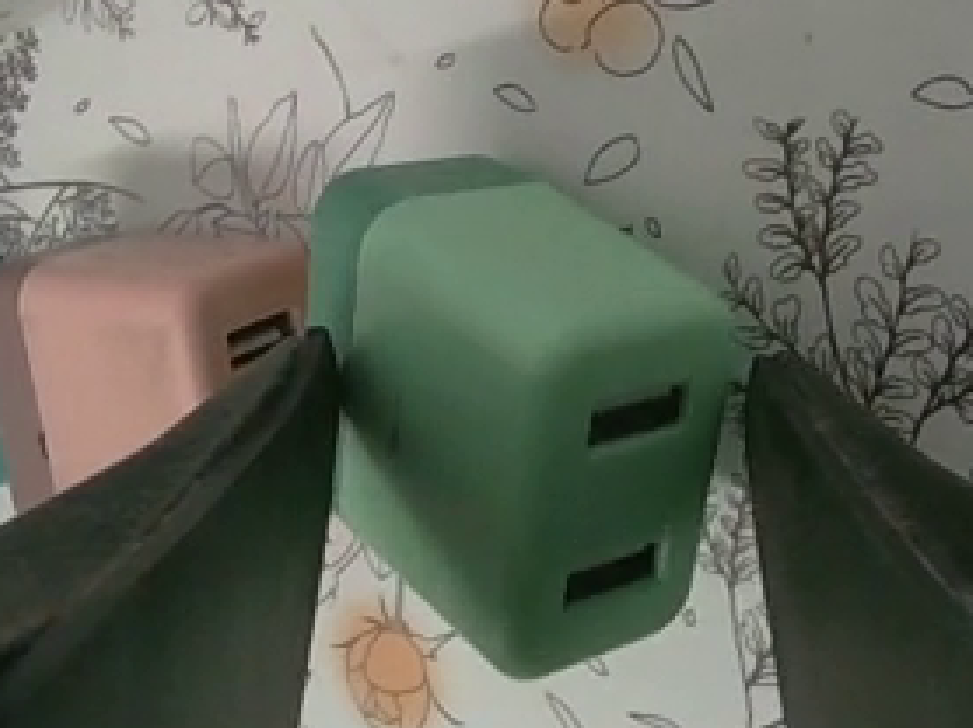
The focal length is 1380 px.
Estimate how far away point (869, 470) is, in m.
0.105
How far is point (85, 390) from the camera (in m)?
0.181
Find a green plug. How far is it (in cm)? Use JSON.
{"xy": [530, 379], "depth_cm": 12.3}
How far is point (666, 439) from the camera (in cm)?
13.4
